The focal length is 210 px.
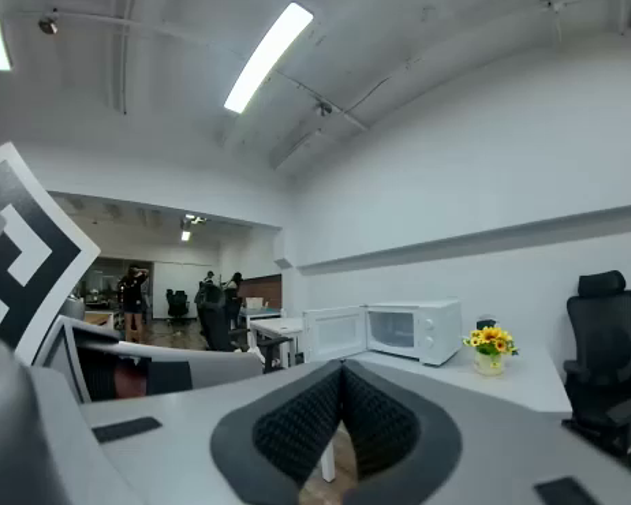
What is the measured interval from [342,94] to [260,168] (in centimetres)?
185.3

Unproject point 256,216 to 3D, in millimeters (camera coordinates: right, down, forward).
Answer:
(-930, -563, 3177)

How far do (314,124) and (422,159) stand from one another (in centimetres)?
149.4

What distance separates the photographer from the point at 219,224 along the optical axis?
6249 millimetres

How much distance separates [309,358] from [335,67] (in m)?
2.466

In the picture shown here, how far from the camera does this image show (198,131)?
8.881 feet

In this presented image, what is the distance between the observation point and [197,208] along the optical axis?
8.630 feet

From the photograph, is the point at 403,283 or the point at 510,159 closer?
the point at 510,159

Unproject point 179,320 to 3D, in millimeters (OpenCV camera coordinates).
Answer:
(-4433, 2126, 5965)

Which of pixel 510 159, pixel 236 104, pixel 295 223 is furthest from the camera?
pixel 295 223

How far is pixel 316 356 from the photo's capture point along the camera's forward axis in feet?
2.953

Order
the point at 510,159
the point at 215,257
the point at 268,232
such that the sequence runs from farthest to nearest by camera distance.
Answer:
the point at 215,257, the point at 268,232, the point at 510,159

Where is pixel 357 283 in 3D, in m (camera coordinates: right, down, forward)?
(0.506, 0.377, 2.456)

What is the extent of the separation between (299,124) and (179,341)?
16.100 ft

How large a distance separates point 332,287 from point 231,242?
4.516m

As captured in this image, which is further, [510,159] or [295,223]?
[295,223]

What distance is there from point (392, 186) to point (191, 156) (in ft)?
8.953

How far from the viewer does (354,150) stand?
2.505 meters

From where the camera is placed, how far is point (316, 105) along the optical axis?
6.334 feet

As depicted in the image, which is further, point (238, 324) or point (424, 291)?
point (238, 324)

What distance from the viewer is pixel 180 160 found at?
8.263 ft

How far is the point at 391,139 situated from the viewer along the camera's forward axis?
2036 mm

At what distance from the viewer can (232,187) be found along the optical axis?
2.993 m
